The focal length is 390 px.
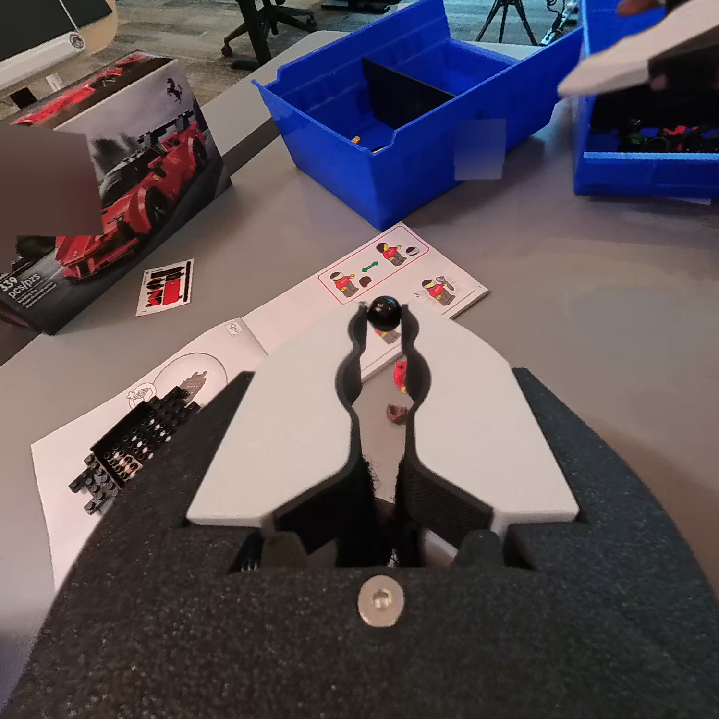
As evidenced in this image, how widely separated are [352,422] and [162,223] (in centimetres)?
44.3

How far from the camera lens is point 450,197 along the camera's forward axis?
1.346 feet

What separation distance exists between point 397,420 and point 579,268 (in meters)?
0.218

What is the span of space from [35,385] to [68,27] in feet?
1.150

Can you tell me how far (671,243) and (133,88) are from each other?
1.675 ft

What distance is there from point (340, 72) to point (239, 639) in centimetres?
55.5

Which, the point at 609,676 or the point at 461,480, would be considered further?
the point at 461,480

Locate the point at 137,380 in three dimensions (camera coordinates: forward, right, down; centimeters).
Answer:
(34.8, -18.9, 1.7)

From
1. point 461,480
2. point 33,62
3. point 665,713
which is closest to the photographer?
point 665,713

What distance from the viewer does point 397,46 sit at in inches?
18.36

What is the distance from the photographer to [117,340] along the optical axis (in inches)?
14.82

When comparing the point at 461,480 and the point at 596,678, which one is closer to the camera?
the point at 596,678

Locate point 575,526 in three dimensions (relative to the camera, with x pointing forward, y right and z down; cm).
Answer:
(6.2, 3.5, 2.7)

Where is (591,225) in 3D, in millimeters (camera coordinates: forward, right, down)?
(356, 228, -131)

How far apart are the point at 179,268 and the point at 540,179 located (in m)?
0.404

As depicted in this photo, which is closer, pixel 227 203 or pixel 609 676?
pixel 609 676

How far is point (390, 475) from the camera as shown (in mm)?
269

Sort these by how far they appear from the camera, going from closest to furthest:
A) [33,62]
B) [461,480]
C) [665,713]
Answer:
[665,713] < [461,480] < [33,62]

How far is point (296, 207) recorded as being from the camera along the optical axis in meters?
0.444

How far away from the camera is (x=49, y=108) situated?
1.075 feet

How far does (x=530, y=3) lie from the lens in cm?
231.9

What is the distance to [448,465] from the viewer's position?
0.072 m

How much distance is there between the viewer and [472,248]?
36.6 cm
